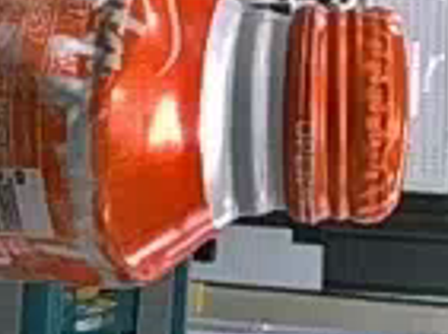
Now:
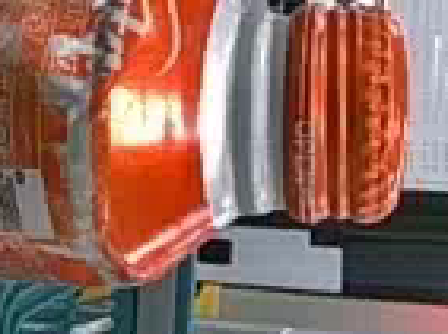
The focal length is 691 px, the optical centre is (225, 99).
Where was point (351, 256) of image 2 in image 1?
[331, 253]
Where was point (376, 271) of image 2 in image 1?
[356, 269]
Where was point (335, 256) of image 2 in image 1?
[315, 253]
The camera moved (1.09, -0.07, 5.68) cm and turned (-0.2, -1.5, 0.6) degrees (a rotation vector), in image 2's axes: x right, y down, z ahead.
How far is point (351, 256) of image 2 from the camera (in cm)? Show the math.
Same point in image 1: (331, 253)
Lens distortion: small
With the camera's turn undone = (331, 253) rotated by (0.2, 1.5, -0.6) degrees = (351, 250)
Disparity in y = 250 - 256 = -6 px, too small to triangulate
Depth by eye ≈ 151.5 cm
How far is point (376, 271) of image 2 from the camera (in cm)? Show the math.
Same point in image 1: (356, 269)
Lens distortion: small
With the camera's turn undone = (356, 269) rotated by (0.2, 1.5, -0.6) degrees = (376, 266)
Disparity in y = 266 - 271 = -5 px, too small to triangulate
Depth by eye ≈ 152.2 cm
